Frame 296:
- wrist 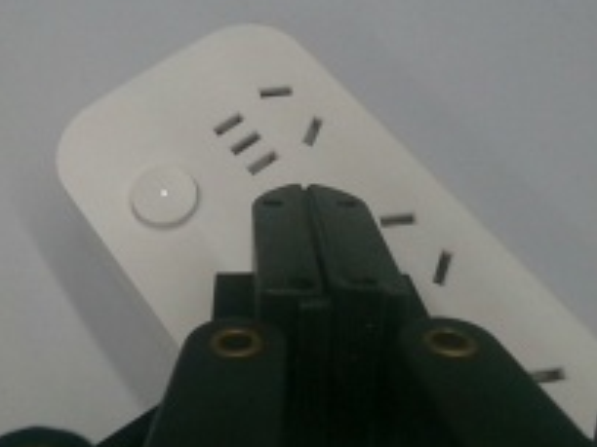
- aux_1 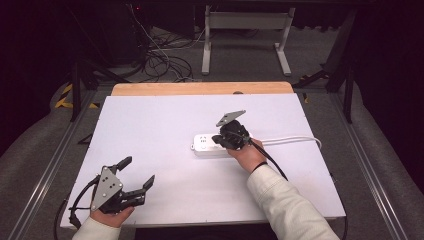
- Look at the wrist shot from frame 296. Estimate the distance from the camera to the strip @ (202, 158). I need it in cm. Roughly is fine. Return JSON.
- {"estimate_cm": 14}
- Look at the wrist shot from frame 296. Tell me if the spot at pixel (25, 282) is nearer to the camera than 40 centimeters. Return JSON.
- {"estimate": true}
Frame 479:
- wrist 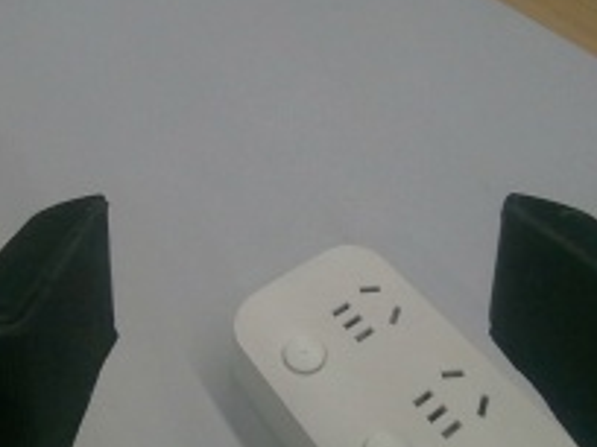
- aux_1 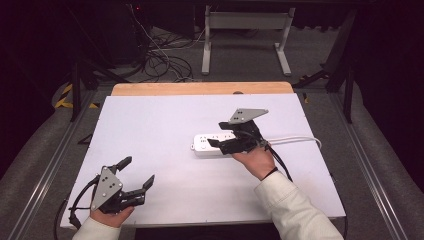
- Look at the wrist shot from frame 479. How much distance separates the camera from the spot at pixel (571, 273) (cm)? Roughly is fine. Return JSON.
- {"estimate_cm": 9}
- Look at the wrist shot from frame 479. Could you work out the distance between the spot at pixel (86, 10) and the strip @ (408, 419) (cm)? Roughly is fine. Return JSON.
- {"estimate_cm": 33}
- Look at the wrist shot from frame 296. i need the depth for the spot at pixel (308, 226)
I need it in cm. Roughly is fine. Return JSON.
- {"estimate_cm": 9}
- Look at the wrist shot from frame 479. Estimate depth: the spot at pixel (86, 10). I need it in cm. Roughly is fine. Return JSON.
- {"estimate_cm": 40}
